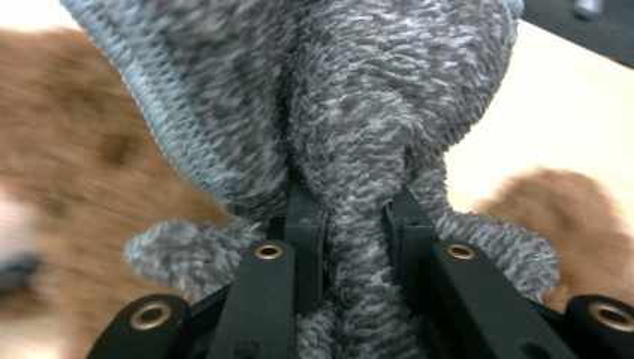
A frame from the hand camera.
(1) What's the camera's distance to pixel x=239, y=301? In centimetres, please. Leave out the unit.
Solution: 5.7
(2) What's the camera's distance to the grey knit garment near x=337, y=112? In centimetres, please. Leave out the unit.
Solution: 8.1
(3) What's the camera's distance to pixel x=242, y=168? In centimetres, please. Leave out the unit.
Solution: 8.7
